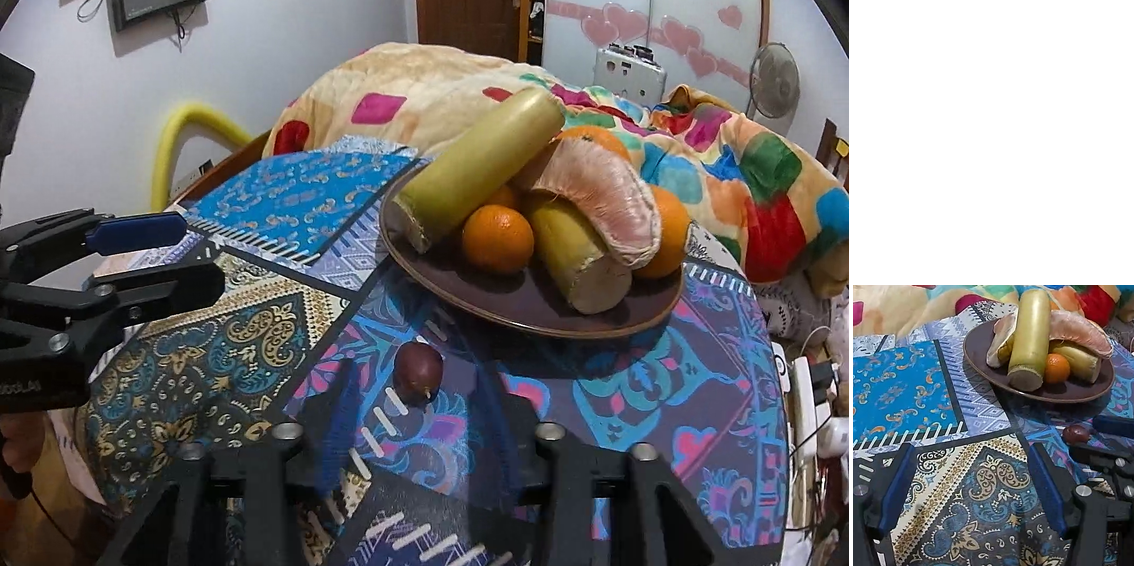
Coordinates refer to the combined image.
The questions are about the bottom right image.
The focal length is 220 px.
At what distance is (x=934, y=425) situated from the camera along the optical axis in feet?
0.64

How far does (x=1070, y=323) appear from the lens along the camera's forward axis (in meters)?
0.22

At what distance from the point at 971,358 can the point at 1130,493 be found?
7.78 inches

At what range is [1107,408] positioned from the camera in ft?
0.75

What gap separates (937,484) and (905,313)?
412mm

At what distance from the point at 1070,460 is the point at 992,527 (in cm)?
8.7

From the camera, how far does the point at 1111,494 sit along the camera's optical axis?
0.16 meters

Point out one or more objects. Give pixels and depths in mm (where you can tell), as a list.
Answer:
- small dark purple fruit [1075, 434]: 180 mm
- colourful blanket [908, 292]: 431 mm
- patchwork cloth [872, 396]: 206 mm
- brown plate [1075, 395]

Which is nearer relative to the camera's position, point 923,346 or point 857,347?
point 923,346

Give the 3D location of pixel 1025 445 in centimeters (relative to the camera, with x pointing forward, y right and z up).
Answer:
(19.1, 2.8, -1.8)

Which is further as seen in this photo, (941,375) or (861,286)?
(861,286)

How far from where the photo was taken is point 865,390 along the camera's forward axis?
210mm

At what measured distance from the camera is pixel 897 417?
194 millimetres

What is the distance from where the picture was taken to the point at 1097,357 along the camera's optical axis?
217 millimetres

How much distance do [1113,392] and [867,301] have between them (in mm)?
533

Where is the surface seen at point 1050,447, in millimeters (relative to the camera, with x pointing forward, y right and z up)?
(191, 50, -20)

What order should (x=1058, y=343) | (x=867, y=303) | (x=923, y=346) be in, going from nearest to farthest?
(x=1058, y=343) < (x=923, y=346) < (x=867, y=303)

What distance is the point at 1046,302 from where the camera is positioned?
20.4cm
